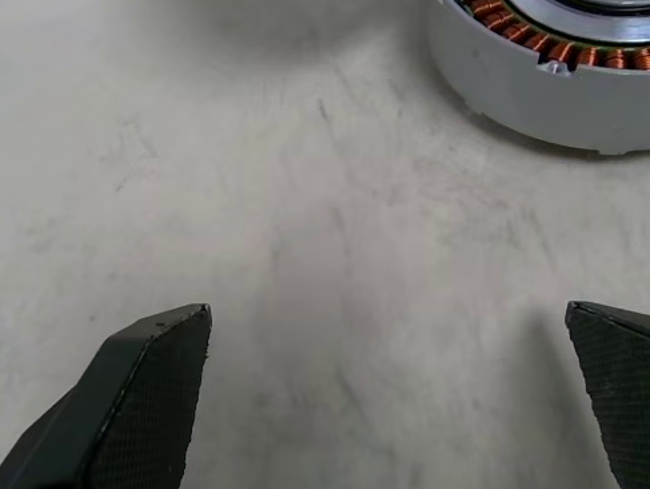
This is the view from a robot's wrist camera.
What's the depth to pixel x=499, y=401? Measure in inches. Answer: 3.4 in.
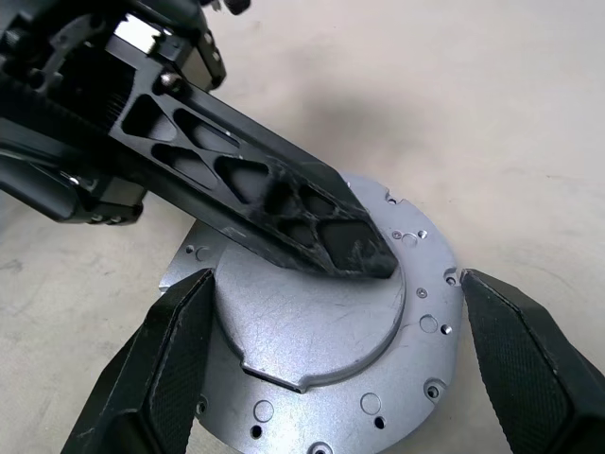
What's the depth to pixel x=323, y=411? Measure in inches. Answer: 3.4 in.
